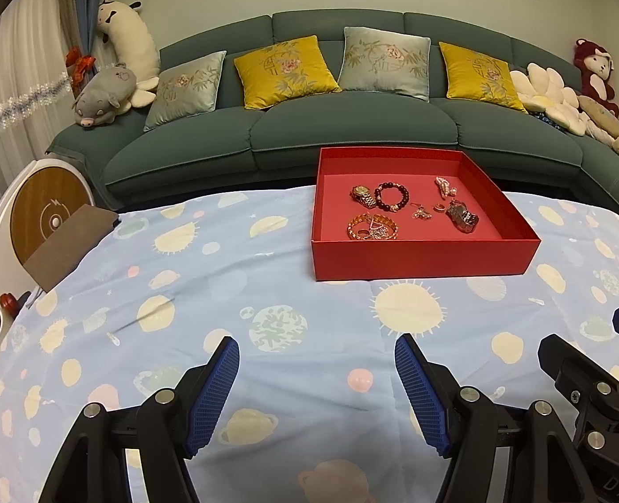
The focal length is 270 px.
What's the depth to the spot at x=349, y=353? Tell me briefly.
The distance from the camera to the spot at x=349, y=353 is 20 centimetres.
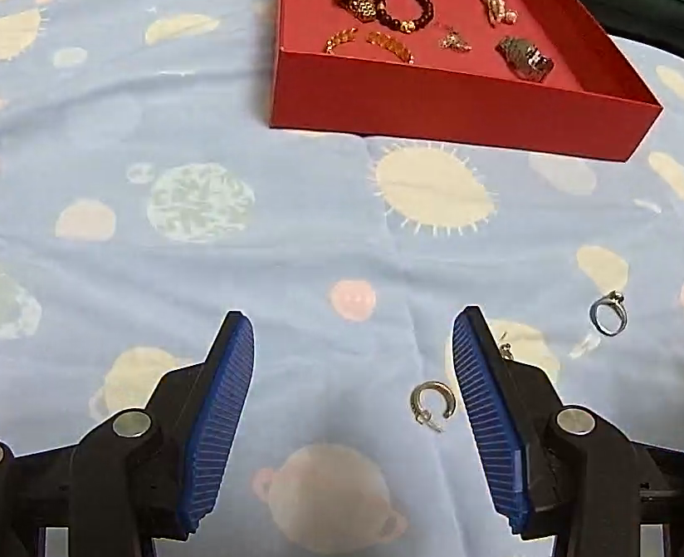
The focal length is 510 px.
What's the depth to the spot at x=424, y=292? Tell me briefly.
The distance from the camera to the spot at x=424, y=292 is 22 centimetres.
